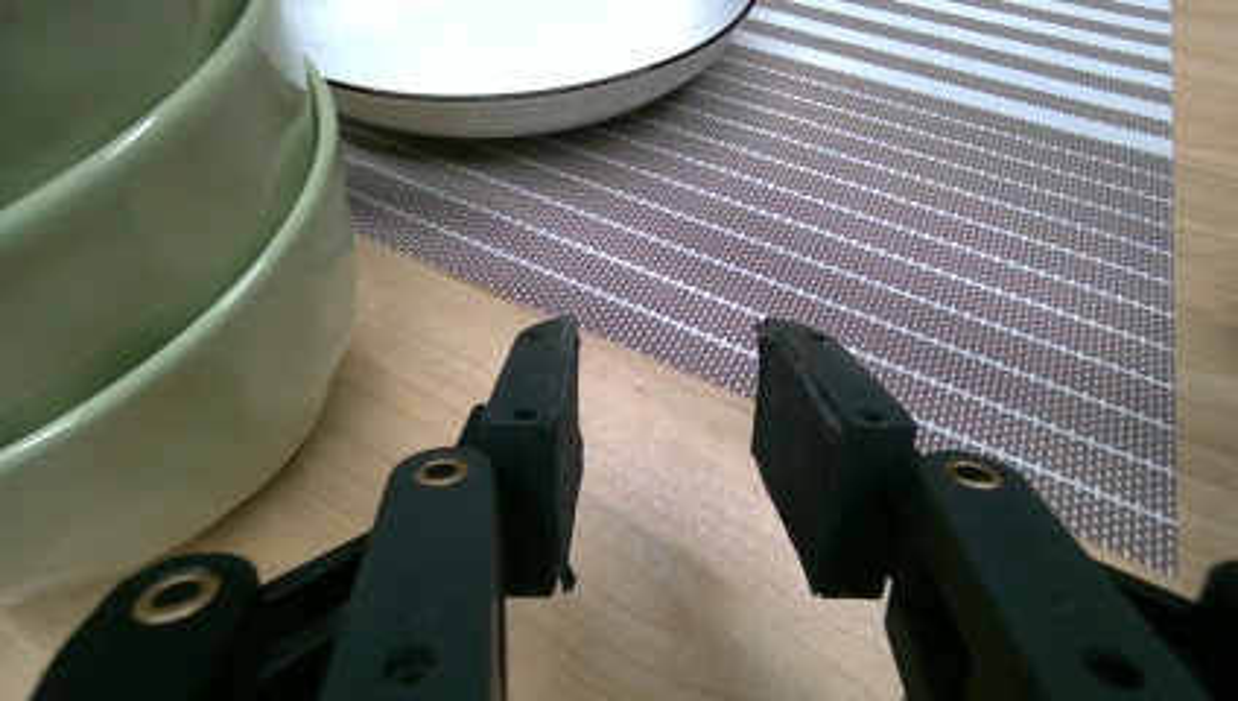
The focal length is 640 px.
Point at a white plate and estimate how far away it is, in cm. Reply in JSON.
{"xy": [439, 65], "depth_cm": 22.4}
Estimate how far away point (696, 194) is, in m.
0.194
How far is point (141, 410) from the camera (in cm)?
8.1
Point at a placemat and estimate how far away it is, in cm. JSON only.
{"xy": [894, 185], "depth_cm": 19.7}
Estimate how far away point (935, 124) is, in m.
0.217
